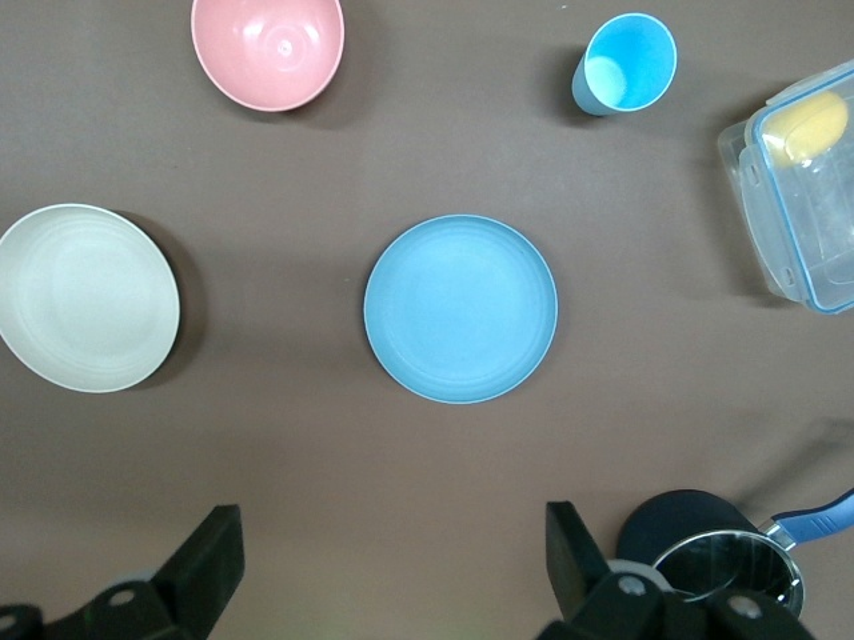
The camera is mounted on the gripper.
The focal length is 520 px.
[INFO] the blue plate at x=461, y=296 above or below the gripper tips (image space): Above.
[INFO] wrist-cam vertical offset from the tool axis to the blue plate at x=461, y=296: 41 millimeters up.
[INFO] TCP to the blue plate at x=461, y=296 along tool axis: 394 millimeters.
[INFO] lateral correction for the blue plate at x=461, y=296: Right.
